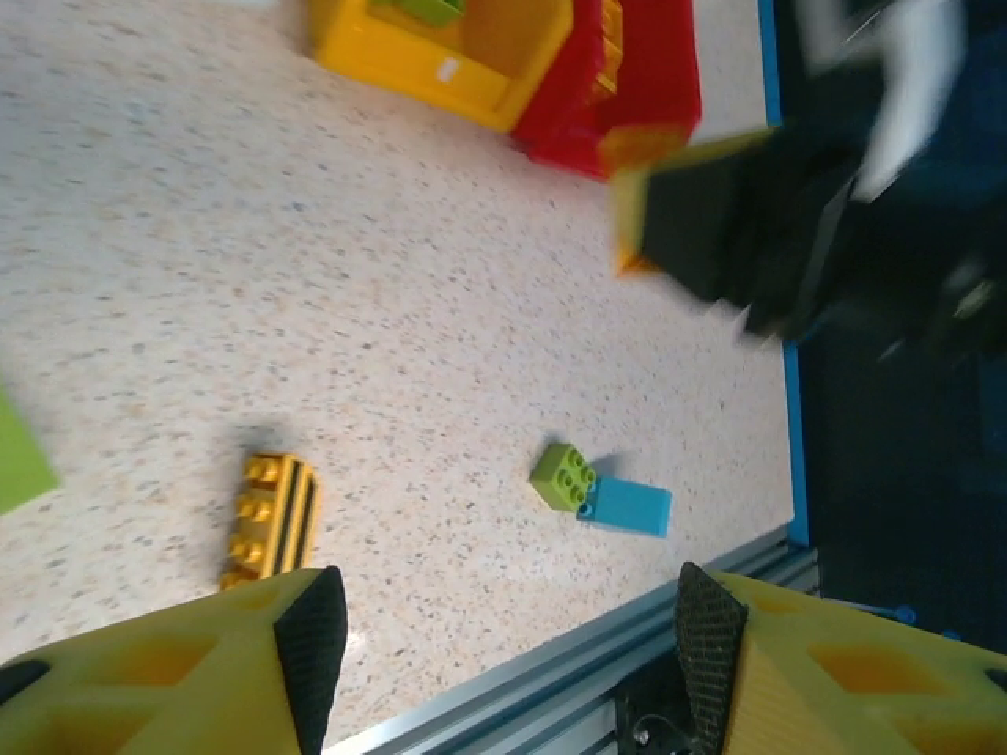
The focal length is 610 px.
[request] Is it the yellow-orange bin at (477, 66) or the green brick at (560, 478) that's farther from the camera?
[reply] the green brick
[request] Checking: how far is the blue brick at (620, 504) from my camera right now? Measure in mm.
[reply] It's roughly 410 millimetres from the lens.
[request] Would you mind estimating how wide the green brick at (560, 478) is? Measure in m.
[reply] About 0.039 metres across.
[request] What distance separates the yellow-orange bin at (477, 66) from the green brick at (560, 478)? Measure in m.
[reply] About 0.237 metres.
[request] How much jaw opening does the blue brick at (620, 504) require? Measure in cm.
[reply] Just about 3.1 centimetres.
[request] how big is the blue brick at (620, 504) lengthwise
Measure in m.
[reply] I'd say 0.055 metres.
